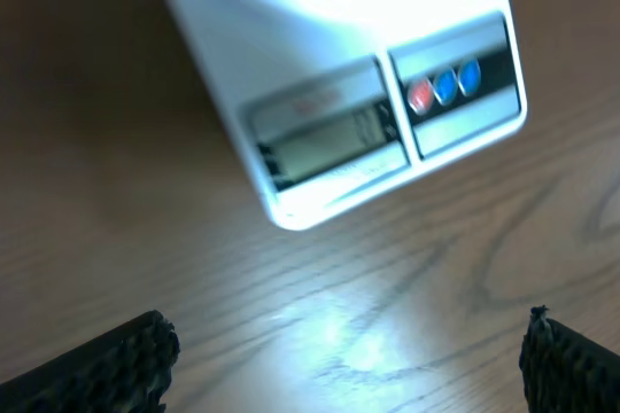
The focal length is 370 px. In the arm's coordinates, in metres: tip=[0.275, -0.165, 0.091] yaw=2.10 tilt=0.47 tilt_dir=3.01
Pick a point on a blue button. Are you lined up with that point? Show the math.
Blue button: pixel (471, 68)
Going straight down, the gripper lands at: (290, 254)
Offset right in the picture ≈ 0.089 m
Offset up in the picture ≈ 0.096 m
Picture right, in the arm's axes = (cos(yaw), sin(yaw)) = (cos(2.10), sin(2.10)) = (-0.505, 0.863)
Picture up, in the arm's axes = (-sin(yaw), cos(yaw)) = (-0.863, -0.505)
Move = offset right × picture right + offset up × picture up = 0.089 × (-0.505, 0.863) + 0.096 × (-0.863, -0.505) = (-0.128, 0.028) m
Goal = tip + move = (0.275, -0.165) + (-0.128, 0.028) = (0.147, -0.137) m
Length of the move = √((-0.128)² + 0.028²) = 0.131 m
Lined up (within 0.02 m)? 0.131 ≥ 0.02, so no
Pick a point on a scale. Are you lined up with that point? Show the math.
Scale: pixel (366, 87)
Going straight down, the gripper lands at: (290, 254)
Offset right in the picture ≈ 0.033 m
Offset up in the picture ≈ 0.083 m
Picture right, in the arm's axes = (cos(yaw), sin(yaw)) = (cos(2.10), sin(2.10)) = (-0.505, 0.863)
Picture up, in the arm's axes = (-sin(yaw), cos(yaw)) = (-0.863, -0.505)
Move = offset right × picture right + offset up × picture up = 0.033 × (-0.505, 0.863) + 0.083 × (-0.863, -0.505) = (-0.088, -0.013) m
Goal = tip + move = (0.275, -0.165) + (-0.088, -0.013) = (0.187, -0.178) m
Length of the move = √((-0.088)² + (-0.013)²) = 0.089 m
Lined up (within 0.02 m)? 0.089 ≥ 0.02, so no
